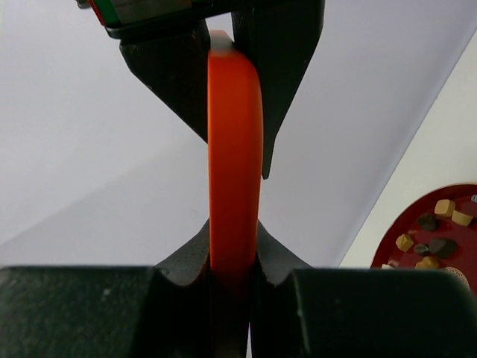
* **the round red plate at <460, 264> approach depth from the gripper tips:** 7.6 cm
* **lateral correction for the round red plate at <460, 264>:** Right
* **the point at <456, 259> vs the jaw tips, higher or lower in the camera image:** Lower
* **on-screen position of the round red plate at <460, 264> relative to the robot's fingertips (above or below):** Below
